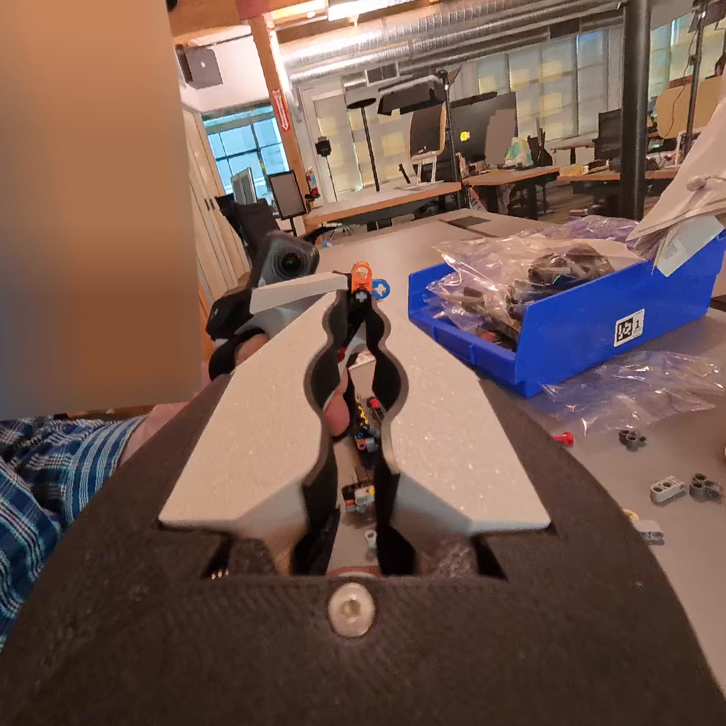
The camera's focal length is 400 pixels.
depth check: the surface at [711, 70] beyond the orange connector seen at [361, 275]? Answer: yep
